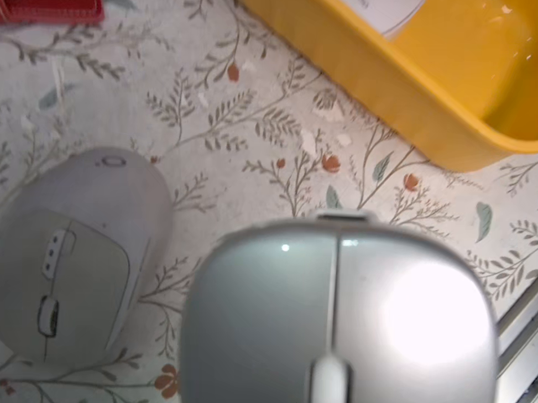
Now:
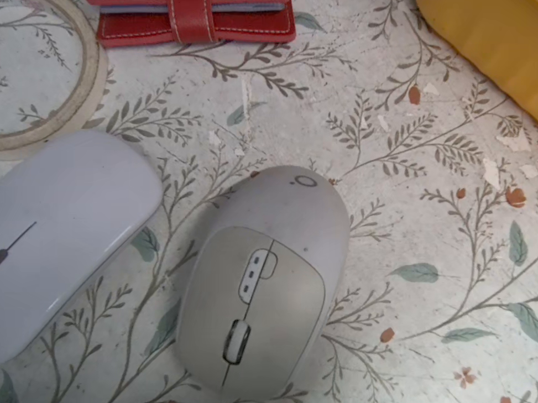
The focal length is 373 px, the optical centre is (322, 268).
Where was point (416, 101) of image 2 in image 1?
[235, 78]
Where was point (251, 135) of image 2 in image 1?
[66, 117]
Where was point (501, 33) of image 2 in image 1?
[292, 15]
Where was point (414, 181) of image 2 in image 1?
[236, 154]
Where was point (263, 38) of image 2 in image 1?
[71, 19]
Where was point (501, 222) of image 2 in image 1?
[318, 187]
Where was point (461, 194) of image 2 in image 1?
[281, 164]
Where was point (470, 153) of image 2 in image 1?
[289, 126]
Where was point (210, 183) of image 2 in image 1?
[26, 168]
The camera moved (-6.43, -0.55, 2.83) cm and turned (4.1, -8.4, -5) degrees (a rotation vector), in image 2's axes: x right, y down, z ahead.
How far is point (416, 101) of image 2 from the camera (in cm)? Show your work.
Match in image 1: (235, 78)
Lens distortion: small, but non-square pixels can throw off triangulation
Depth by eye ~ 21.5 cm
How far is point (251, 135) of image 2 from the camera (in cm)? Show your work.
Match in image 1: (66, 117)
Lens distortion: small, but non-square pixels can throw off triangulation
Depth by eye ~ 20.1 cm
